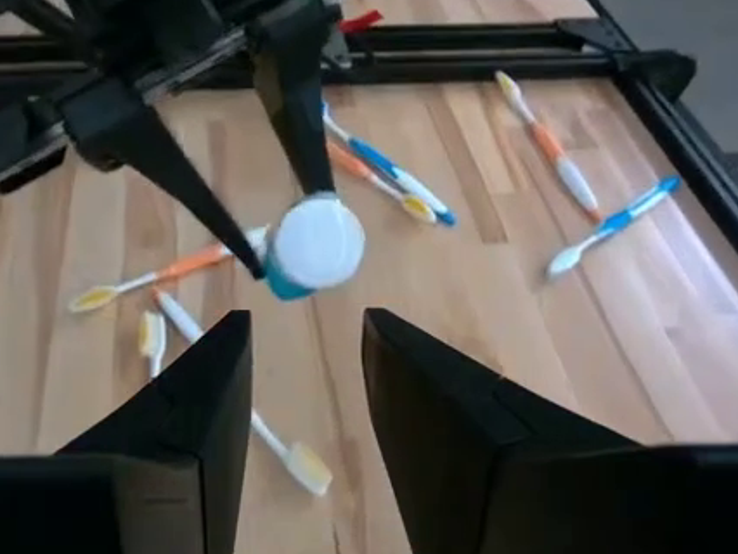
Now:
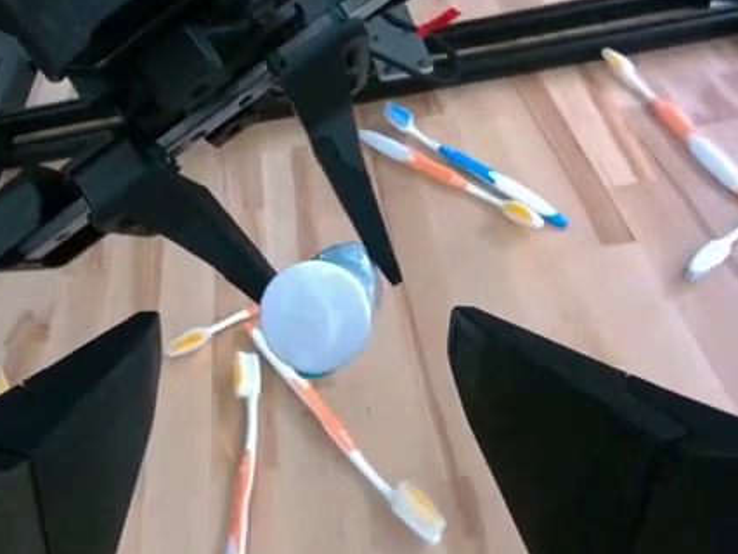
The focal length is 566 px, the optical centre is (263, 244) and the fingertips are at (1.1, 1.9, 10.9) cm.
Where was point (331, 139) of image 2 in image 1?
[302, 105]
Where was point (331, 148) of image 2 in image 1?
[301, 112]
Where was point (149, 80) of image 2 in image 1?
[150, 26]
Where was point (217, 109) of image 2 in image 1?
[195, 63]
